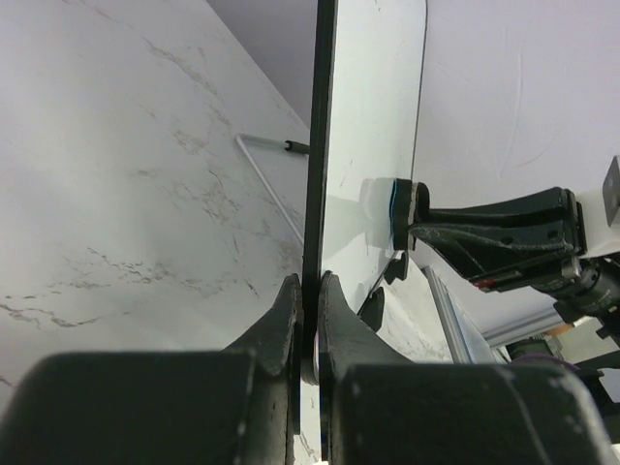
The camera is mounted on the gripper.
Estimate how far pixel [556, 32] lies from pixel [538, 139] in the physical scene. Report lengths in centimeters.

14.8cm

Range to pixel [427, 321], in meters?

0.534m

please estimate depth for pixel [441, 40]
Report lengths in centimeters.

48.1cm

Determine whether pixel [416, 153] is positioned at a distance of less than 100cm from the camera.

Yes

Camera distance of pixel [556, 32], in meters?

0.474m

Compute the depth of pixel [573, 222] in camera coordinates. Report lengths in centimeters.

29.8cm

